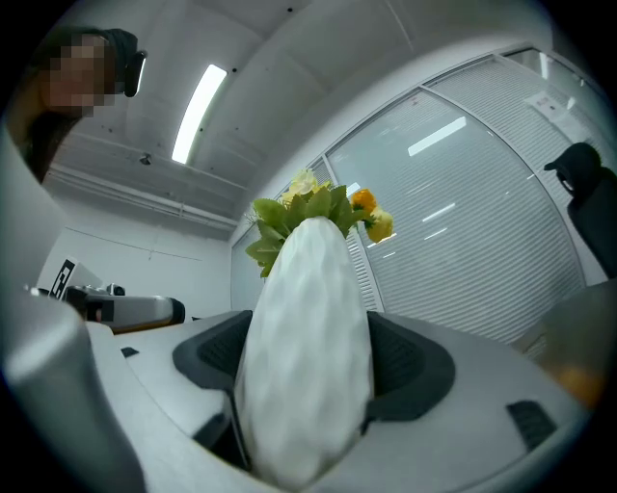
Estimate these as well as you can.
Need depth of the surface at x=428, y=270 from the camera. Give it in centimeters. Estimated at 56.5 centimeters.
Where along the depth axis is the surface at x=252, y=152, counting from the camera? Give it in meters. It's roughly 2.168 meters from the lens.
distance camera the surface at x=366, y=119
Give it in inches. 37.6 inches from the camera.
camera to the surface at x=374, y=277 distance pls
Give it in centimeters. I'd estimate 73.6 centimeters.
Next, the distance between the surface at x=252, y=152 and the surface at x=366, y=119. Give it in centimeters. They're about 197.7 centimeters apart.
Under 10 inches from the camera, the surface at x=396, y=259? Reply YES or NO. NO
